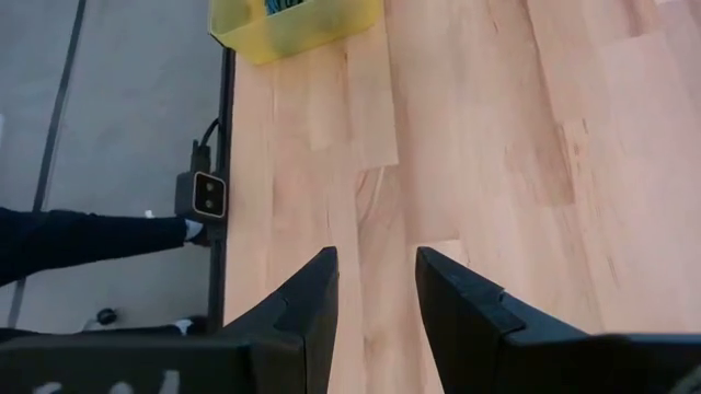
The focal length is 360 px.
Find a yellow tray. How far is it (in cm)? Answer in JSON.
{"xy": [264, 36], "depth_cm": 39.0}
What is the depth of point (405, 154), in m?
0.345
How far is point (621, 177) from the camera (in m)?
0.280
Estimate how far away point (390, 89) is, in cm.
36.8
